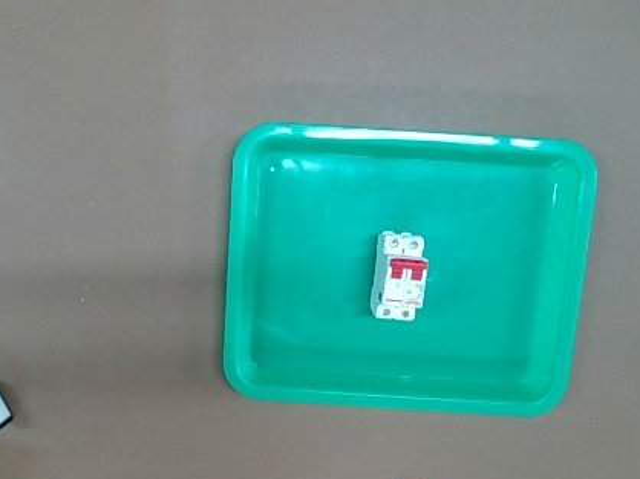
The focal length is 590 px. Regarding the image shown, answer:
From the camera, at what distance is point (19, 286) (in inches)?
22.35

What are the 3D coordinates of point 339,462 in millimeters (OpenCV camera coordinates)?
(20, 232, 604)

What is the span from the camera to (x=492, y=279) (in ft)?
1.955

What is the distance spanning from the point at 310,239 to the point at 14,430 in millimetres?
369

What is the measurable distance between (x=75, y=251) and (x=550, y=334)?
471mm

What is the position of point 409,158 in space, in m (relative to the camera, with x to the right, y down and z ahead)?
(0.084, -0.076, 0.581)

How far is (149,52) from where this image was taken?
21.92 inches

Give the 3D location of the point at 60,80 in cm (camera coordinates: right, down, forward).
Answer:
(-24.7, -15.2, 55.3)

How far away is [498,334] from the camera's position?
60.1cm

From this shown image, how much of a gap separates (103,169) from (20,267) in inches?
5.15

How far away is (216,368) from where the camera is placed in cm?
58.8

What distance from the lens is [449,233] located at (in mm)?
590

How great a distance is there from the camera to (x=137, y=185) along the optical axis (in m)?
0.567

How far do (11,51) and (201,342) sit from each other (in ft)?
1.095

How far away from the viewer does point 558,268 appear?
584 mm

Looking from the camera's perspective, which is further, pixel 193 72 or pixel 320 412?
pixel 320 412

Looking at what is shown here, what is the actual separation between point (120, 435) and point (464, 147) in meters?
0.445

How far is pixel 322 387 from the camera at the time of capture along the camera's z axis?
0.572 metres

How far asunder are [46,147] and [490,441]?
1.748ft
